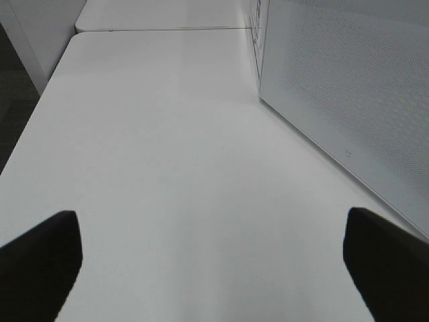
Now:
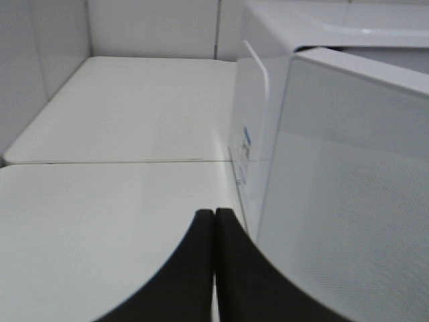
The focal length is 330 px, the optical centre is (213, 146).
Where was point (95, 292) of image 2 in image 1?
[157, 106]
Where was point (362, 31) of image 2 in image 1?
out of view
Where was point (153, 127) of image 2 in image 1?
[186, 1]
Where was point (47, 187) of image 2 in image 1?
[112, 47]
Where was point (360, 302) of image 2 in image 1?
[315, 96]
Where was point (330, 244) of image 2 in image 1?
[301, 63]
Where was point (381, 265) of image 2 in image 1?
[325, 69]
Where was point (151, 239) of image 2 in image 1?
[190, 80]
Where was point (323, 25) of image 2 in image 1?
out of view
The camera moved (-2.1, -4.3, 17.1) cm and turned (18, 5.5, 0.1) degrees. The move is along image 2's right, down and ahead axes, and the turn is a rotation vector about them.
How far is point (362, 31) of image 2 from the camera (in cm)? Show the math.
Same point in image 1: out of view, so can't triangulate
Estimated depth ≈ 26.6 cm
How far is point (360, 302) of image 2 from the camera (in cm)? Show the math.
Same point in image 1: (315, 96)
Lens distortion: small
Without the rotation = (315, 96) rotated by (-18, -5.5, -0.1) degrees = (281, 200)
Disparity in y = 200 - 302 = -102 px
Pixels from centre = 200 - 146 = 54 px
Depth = (focal length · move down - pixels from centre · move ahead) / disparity = (330 · (-4.3) - 54 · 17.1) / (-102) = (-1419 - 923.4) / (-102) = -2342.4 / (-102) = 23.0 cm
